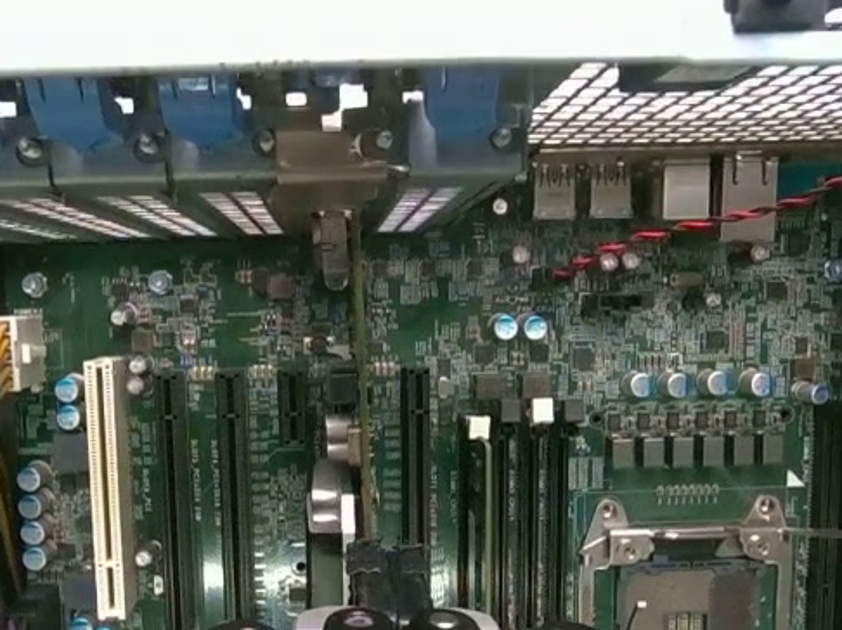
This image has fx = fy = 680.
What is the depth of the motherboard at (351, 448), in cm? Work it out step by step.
Actual size ~ 27.4 cm
Endpoints: (19, 453), (812, 442)
Size in the image = sqrt((812 - 19)**2 + (453 - 442)**2) = 793 px
Depth = focal length * actual size / size in the image = 680 * 27.4 / 793 = 23.5 cm
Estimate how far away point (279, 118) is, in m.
0.115
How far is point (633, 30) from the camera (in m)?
0.077
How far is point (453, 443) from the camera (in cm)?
23.3
